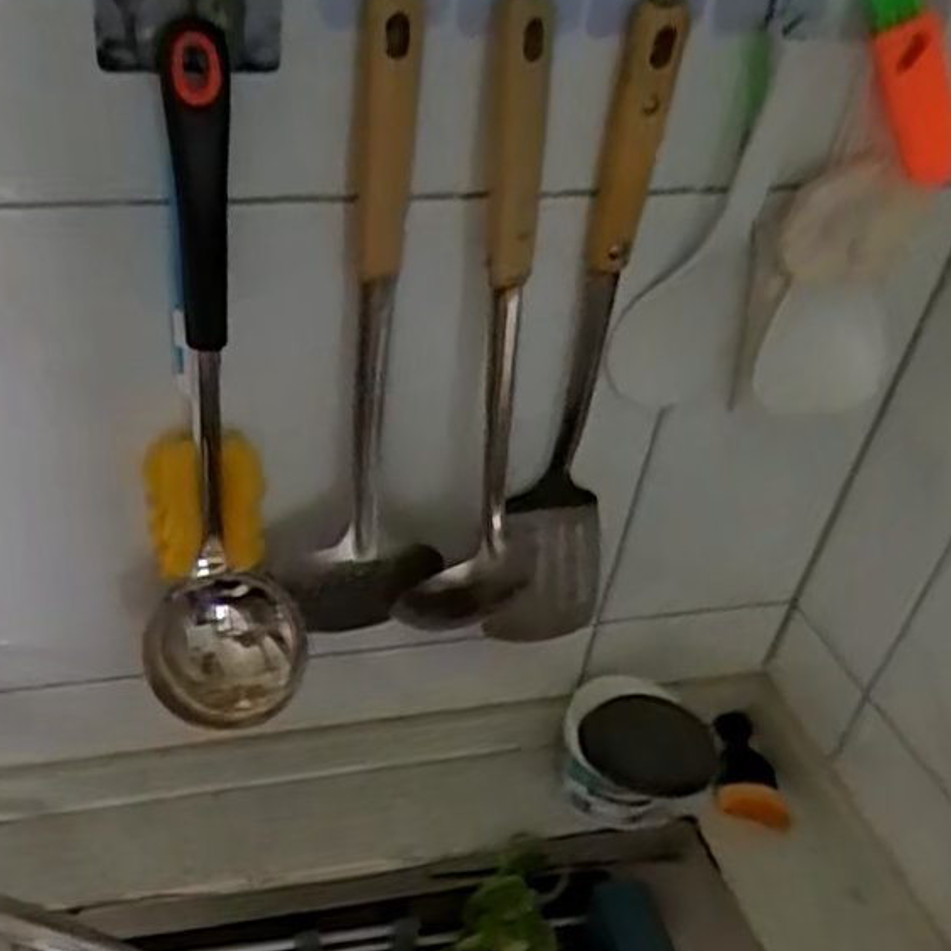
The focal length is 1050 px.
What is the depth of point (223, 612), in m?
0.445
